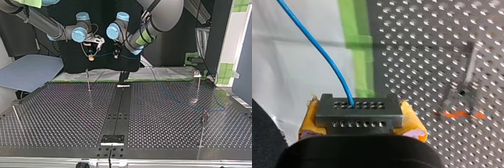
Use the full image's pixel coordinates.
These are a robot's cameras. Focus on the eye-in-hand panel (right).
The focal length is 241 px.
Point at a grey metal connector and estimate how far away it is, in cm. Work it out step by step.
Position in the image: (359, 109)
Endpoints: (315, 114), (401, 114)
Size in the image = 401 - 315 = 86 px
Physical size ≈ 4.1 cm
Depth = focal length * physical size / size in the image = 241 * 4.1 / 86 = 11.5 cm
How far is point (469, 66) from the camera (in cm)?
34.5
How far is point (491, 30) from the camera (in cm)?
31.1
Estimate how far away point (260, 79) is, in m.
0.620
